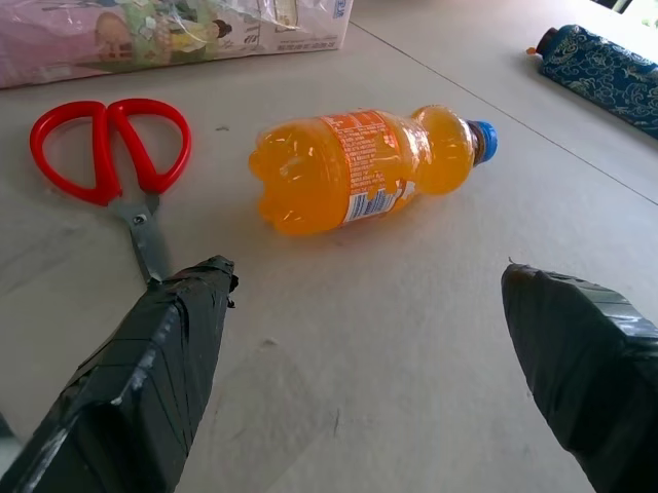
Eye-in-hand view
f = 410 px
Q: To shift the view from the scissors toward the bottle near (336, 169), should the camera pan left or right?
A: right
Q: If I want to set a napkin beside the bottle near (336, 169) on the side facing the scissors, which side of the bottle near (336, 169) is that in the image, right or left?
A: left
